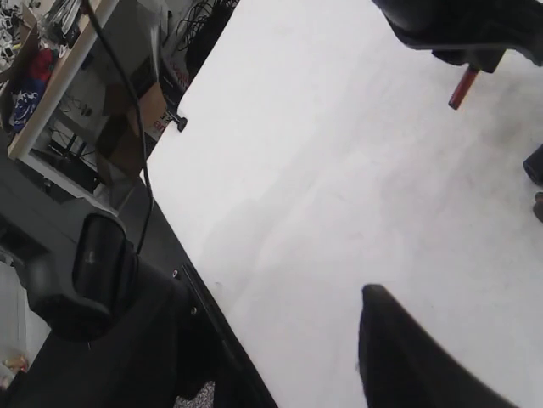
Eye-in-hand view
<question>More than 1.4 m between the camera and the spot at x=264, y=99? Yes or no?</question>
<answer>No</answer>
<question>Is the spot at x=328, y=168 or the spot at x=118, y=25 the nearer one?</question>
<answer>The spot at x=328, y=168</answer>
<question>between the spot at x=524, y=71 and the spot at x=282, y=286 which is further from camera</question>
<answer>The spot at x=282, y=286</answer>
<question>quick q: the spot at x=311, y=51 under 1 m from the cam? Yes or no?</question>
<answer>Yes</answer>
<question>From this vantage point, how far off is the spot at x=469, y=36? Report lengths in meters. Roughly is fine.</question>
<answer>Roughly 0.21 m</answer>
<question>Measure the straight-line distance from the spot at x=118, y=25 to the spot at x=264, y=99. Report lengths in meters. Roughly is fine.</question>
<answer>Roughly 1.42 m</answer>
